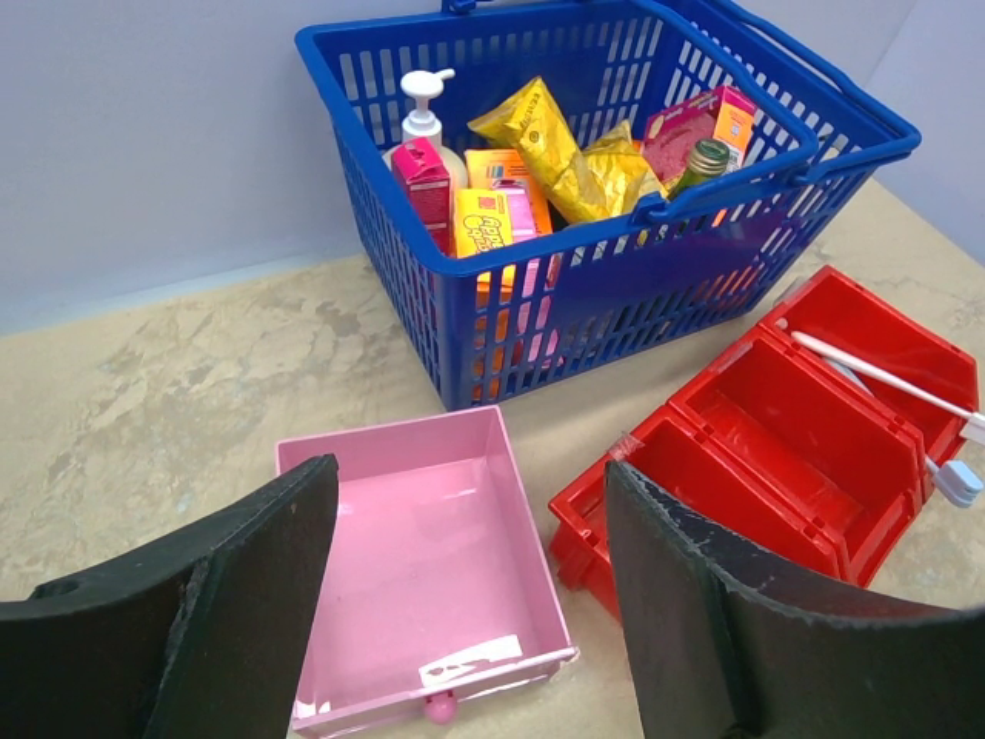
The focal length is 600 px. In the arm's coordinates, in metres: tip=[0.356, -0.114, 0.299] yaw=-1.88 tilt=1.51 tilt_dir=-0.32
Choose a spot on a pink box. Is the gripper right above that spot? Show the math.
Pink box: at (439, 615)
Where the gripper would land: (454, 687)
Error right in the picture ≈ -0.011 m
Error up in the picture ≈ 0.049 m
Picture right, in the arm's axes = (cos(yaw), sin(yaw)) = (cos(-1.88), sin(-1.88)) = (-0.304, -0.953)
Picture up, in the arm's axes = (-sin(yaw), cos(yaw)) = (0.953, -0.304)
Move = error right × picture right + error up × picture up = -0.011 × (-0.304, -0.953) + 0.049 × (0.953, -0.304) = (0.050, -0.004) m
Goal = tip + move = (0.356, -0.114) + (0.050, -0.004) = (0.406, -0.118) m
Distance to move = √(0.050² + (-0.004)²) = 0.050 m
Lined up (within 0.02 m)? 0.050 ≥ 0.02, so no
